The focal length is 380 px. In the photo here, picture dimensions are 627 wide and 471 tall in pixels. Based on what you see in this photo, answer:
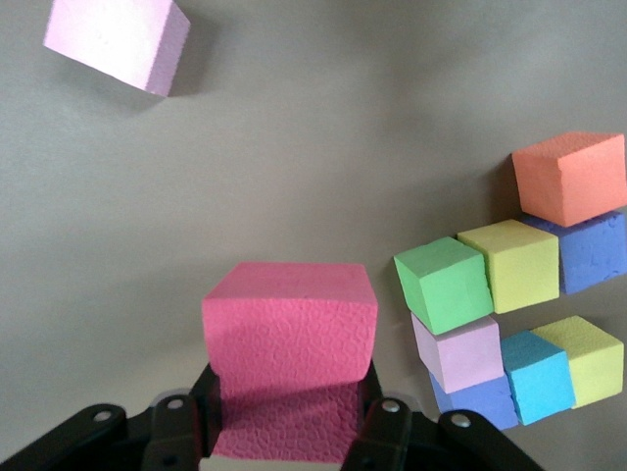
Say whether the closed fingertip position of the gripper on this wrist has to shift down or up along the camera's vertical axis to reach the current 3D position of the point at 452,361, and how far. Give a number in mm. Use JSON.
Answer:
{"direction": "down", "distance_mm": 49}

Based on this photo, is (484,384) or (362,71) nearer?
(362,71)

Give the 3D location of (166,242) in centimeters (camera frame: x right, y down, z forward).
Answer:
(-13.5, 0.3, 34.1)

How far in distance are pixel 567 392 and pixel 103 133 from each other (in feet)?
1.61

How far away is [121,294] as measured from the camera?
349mm

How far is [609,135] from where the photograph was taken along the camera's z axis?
0.31 meters

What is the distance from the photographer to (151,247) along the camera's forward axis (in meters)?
0.34

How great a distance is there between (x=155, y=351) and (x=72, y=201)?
158mm

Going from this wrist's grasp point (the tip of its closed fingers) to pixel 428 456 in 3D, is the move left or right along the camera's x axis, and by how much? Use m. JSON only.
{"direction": "right", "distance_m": 0.041}

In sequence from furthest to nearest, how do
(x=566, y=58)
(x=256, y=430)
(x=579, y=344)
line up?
(x=579, y=344), (x=566, y=58), (x=256, y=430)

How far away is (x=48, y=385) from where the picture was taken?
1.196 ft

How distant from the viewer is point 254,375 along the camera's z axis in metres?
0.13

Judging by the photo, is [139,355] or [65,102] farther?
[139,355]

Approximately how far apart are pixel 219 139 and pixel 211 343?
23.0 cm

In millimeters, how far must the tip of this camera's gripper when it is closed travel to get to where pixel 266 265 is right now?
53

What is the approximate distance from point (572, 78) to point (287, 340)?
1.234 ft

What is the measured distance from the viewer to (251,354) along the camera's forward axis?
0.13 meters

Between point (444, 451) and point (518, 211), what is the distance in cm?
33.5

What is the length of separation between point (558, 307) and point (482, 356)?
141mm

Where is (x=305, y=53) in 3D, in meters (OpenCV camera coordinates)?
(-0.009, -0.154, 0.312)

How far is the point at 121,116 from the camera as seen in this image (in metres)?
0.31

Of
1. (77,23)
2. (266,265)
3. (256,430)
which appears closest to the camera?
(256,430)

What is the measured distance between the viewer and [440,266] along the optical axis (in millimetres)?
326

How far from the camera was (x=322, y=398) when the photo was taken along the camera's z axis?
135 millimetres

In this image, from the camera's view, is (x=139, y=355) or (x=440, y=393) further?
(x=440, y=393)

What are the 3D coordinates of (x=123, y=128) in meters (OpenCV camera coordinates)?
(-0.158, -0.092, 0.310)

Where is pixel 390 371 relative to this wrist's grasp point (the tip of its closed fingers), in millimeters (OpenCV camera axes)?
(91, 81, 248)
